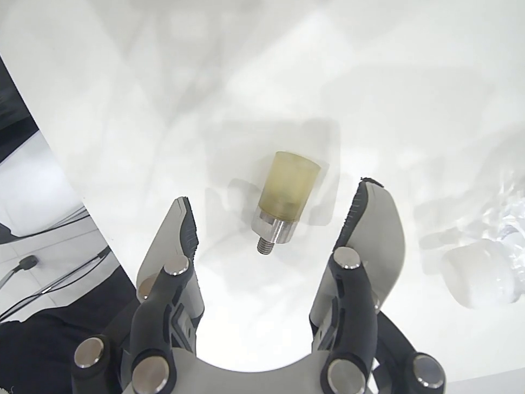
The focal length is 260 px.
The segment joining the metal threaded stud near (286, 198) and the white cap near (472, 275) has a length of 96 mm.
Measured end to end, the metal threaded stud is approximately 62 mm.
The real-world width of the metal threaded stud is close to 25 mm.
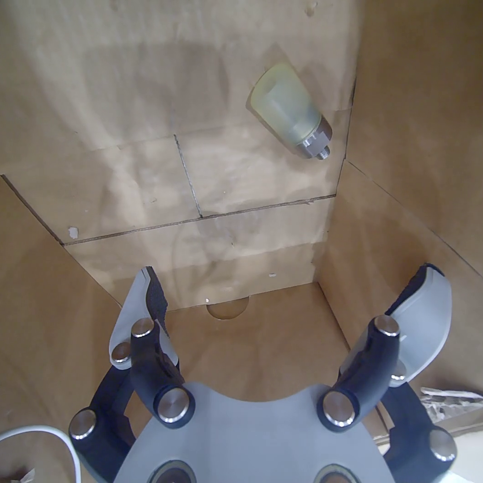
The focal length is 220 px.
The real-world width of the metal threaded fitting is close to 29 mm.
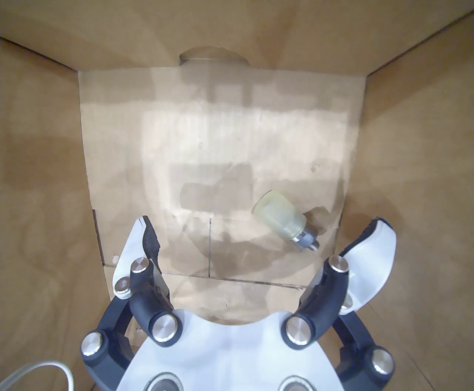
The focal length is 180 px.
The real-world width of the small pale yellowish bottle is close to 26 mm.
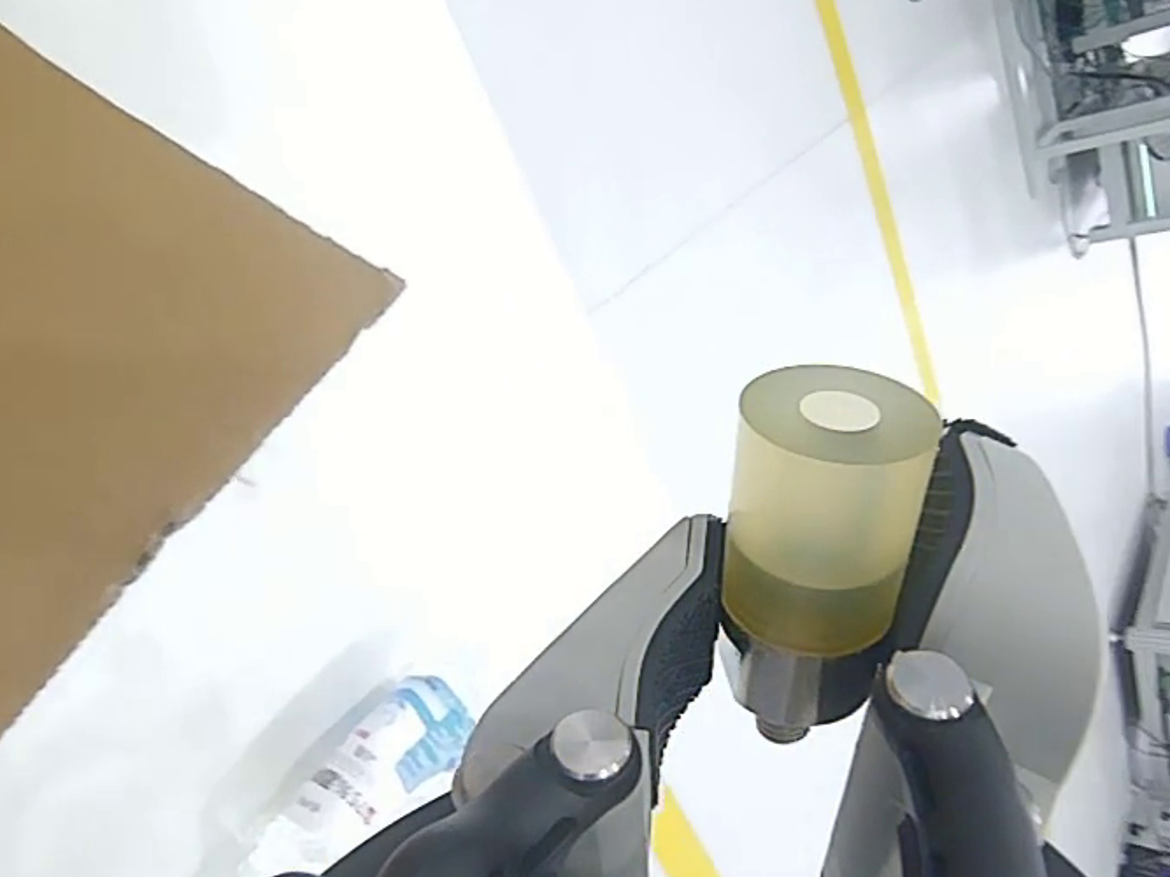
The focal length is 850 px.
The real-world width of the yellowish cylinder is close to 23 mm.
